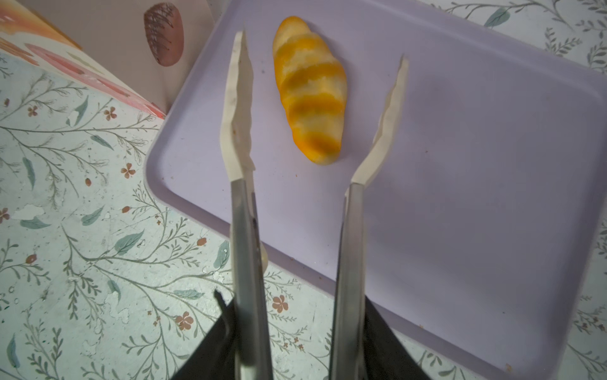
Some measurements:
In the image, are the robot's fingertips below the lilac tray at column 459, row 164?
Yes.

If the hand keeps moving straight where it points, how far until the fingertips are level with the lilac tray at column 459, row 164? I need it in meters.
0.121 m from the fingertips.

